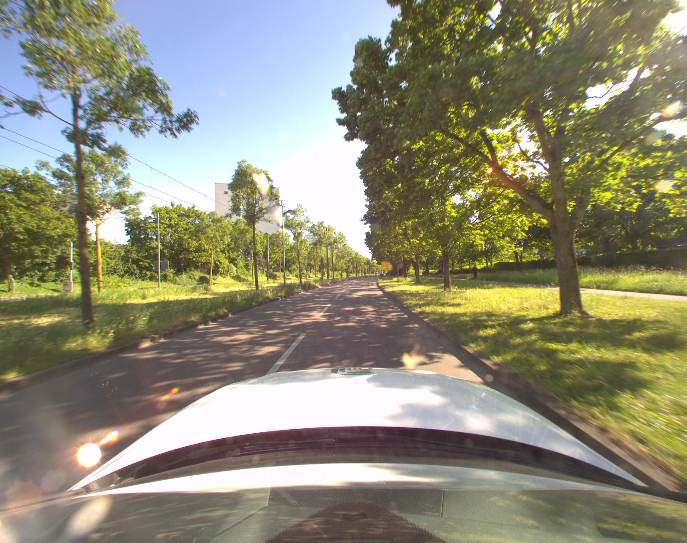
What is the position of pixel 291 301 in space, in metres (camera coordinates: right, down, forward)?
(-3.08, 1.70, 13.82)

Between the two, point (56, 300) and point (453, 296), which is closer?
point (453, 296)

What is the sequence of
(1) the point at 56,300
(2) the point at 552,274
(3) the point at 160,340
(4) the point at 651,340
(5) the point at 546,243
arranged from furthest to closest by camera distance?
(5) the point at 546,243 → (2) the point at 552,274 → (1) the point at 56,300 → (3) the point at 160,340 → (4) the point at 651,340

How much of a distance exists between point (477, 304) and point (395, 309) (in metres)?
3.06

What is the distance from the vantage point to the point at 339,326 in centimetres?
731

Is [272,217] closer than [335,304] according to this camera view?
No

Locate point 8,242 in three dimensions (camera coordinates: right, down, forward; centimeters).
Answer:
(-2847, -223, 2153)

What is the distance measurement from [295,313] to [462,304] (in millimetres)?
6505

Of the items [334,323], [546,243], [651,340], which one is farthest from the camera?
[546,243]

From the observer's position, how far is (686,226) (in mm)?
27889

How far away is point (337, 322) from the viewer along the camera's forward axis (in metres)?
7.89

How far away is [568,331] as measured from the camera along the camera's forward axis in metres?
5.21

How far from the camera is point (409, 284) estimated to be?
2538 centimetres

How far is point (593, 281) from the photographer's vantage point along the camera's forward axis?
15399 millimetres

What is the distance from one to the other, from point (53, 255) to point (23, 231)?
4.00m

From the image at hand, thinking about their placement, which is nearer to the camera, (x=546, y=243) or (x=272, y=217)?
(x=272, y=217)

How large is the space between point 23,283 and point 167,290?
17.5 meters

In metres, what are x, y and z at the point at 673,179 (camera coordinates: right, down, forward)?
(8.75, -2.40, 6.92)

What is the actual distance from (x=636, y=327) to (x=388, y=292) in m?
12.6

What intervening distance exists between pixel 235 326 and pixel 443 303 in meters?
7.69

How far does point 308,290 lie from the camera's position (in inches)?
901

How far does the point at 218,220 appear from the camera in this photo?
25.8 m

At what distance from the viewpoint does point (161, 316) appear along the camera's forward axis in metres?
7.57
